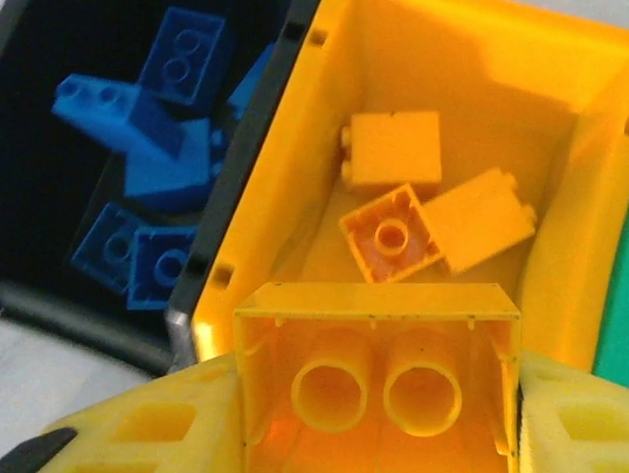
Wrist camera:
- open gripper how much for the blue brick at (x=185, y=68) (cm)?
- Around 3.6 cm, I'd say.
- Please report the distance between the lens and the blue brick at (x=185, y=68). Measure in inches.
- Maybe 9.1 in.
